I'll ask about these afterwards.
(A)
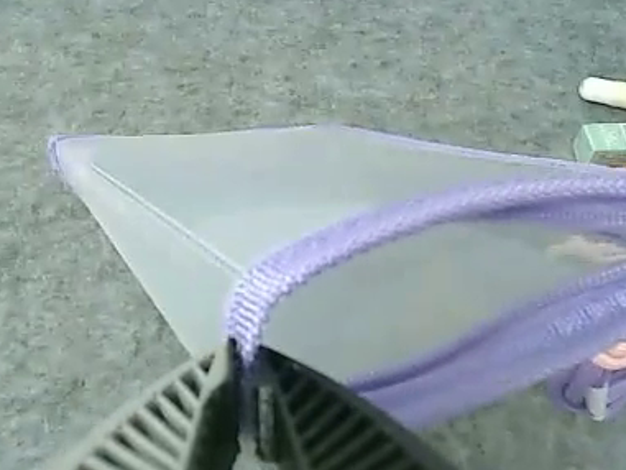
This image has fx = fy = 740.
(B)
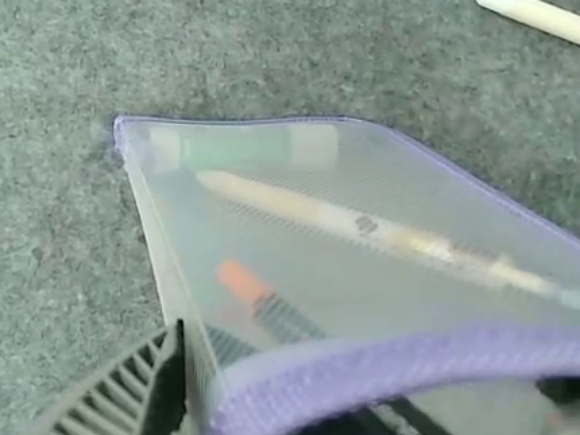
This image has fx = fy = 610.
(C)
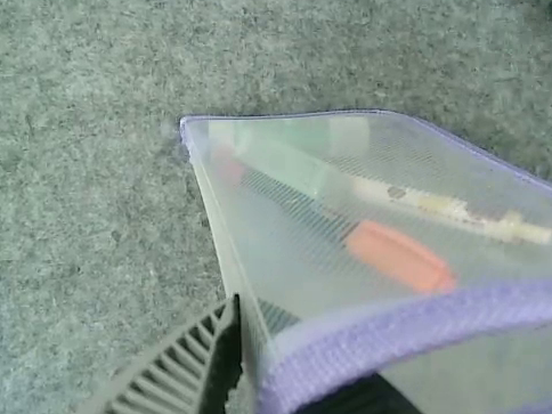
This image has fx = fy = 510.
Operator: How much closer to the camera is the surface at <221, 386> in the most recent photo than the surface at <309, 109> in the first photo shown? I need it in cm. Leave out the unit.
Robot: 24.8
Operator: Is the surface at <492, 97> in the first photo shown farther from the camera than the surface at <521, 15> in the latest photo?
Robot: Yes.
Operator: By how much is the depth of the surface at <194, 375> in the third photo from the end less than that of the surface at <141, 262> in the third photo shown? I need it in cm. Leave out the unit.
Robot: 14.9
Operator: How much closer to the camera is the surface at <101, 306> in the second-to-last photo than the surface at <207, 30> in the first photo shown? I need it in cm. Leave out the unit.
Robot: 11.1
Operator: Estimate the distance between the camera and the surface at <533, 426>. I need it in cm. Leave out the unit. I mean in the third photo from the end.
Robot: 28.5
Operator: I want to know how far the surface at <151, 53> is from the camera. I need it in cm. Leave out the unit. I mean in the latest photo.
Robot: 28.6
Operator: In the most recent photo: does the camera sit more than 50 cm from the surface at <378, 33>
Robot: No.
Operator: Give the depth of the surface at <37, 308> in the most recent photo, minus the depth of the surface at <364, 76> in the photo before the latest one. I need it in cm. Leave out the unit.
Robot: -4.3
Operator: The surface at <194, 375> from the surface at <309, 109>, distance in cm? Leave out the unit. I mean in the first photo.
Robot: 24.9
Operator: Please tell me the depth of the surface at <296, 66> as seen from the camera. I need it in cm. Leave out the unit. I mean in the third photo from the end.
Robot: 36.9
